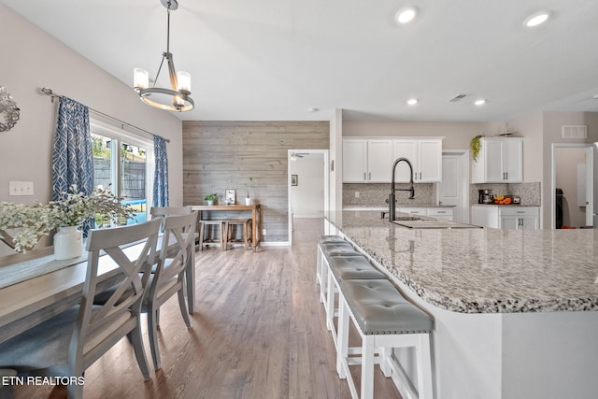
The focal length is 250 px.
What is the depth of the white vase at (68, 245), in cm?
155.2
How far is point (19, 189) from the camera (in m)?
2.135
